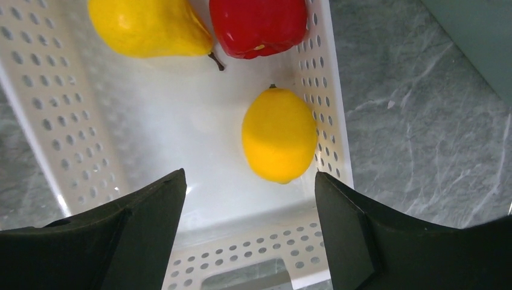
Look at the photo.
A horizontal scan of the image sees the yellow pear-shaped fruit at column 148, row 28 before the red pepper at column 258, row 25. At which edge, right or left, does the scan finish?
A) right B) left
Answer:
A
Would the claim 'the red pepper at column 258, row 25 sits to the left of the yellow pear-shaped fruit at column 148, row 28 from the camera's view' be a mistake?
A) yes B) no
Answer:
A
